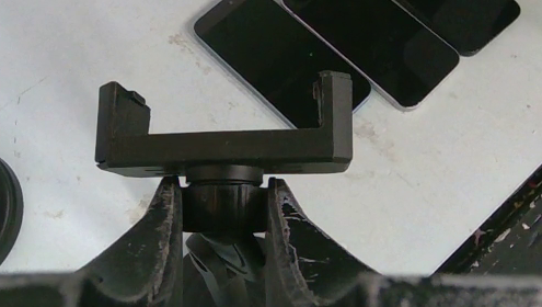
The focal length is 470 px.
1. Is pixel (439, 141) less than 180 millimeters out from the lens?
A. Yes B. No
B.
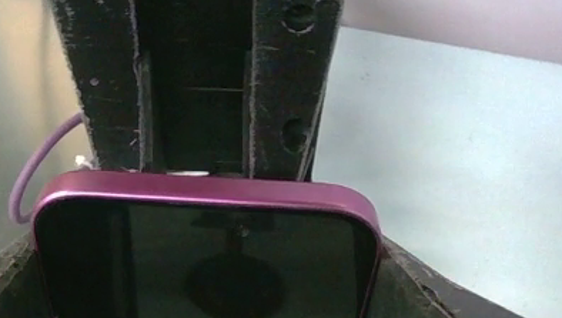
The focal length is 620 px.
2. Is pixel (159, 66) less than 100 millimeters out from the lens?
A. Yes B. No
B.
